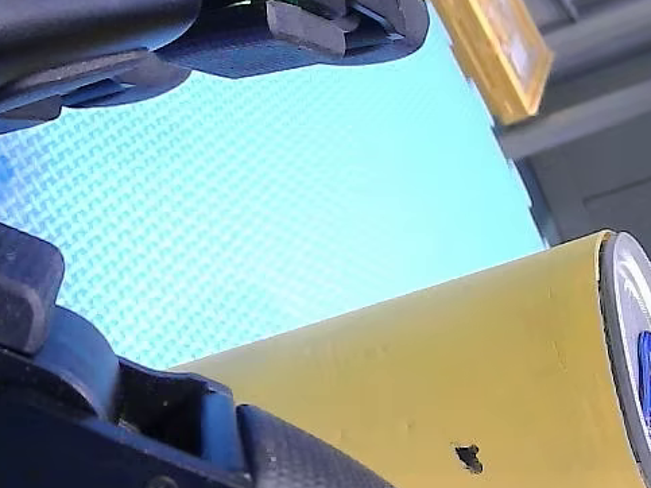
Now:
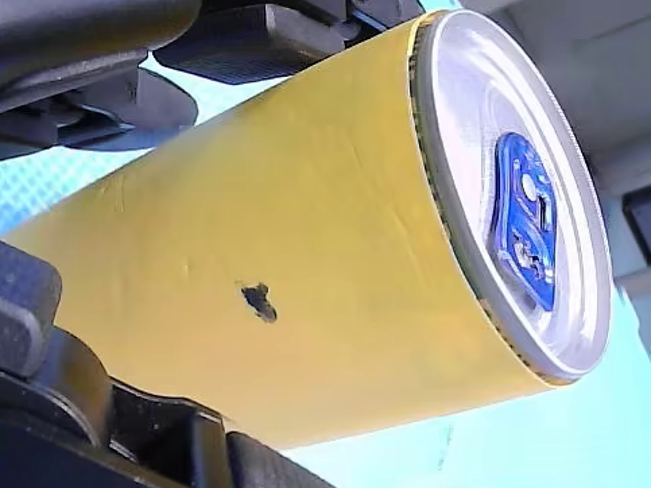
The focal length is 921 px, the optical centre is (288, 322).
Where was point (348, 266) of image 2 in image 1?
[542, 426]
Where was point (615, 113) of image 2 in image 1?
hidden
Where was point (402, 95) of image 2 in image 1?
[595, 303]
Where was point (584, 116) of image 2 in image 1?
hidden
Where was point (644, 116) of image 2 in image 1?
hidden
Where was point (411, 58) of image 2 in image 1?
[599, 274]
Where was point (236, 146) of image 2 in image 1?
[452, 322]
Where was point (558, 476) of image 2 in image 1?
out of view
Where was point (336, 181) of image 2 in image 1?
[541, 362]
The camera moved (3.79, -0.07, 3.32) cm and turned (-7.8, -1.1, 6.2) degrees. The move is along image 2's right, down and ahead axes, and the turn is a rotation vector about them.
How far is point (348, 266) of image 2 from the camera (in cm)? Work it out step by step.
In image 1: (542, 426)
Lens distortion: too large to triangulate
Depth: about 11.1 cm
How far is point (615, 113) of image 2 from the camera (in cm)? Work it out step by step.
In image 1: hidden, so can't triangulate
Depth: about 231.8 cm
